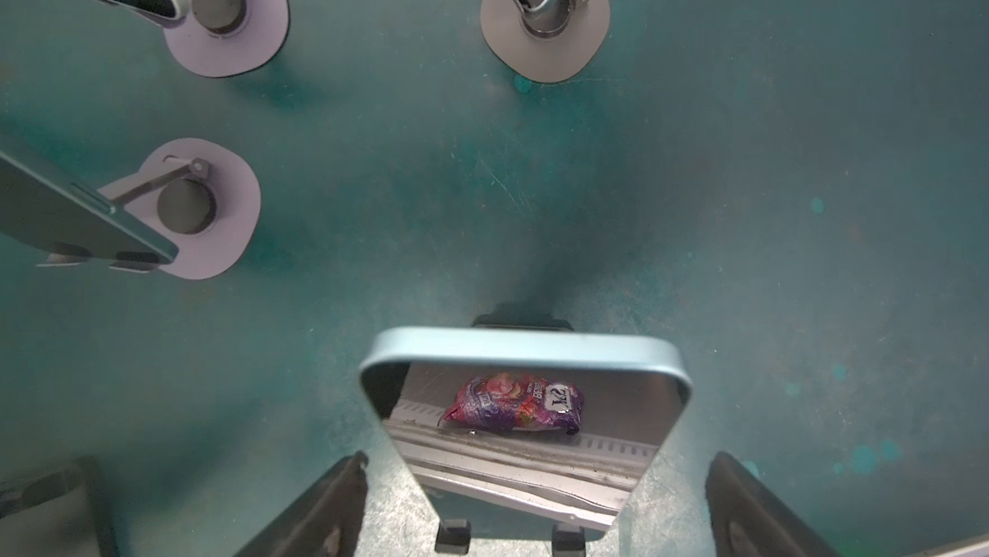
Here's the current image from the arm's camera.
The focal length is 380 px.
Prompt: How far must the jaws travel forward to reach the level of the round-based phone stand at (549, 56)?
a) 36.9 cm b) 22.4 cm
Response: b) 22.4 cm

